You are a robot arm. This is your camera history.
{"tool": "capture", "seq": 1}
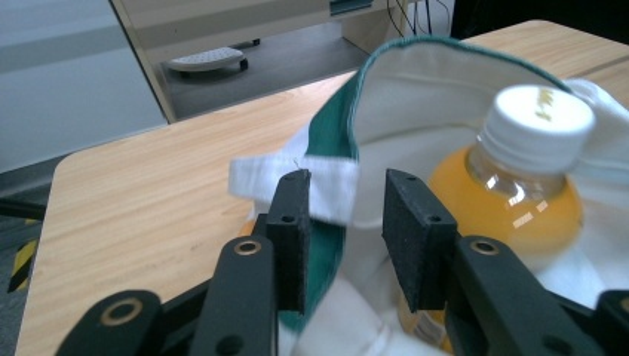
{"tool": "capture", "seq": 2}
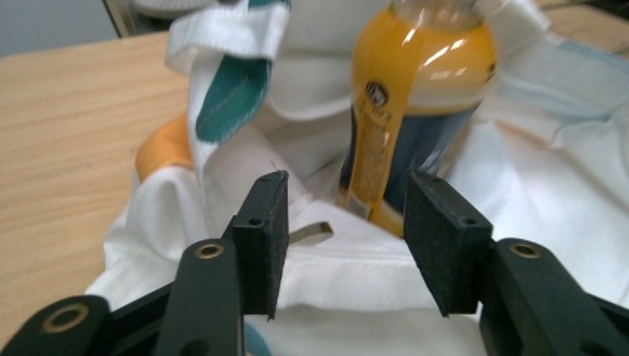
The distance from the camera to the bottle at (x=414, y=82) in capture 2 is twelve centimetres.
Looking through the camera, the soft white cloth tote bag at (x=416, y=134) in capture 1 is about nineteen centimetres away.
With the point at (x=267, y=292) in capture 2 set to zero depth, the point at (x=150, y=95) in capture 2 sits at twenty-three centimetres.
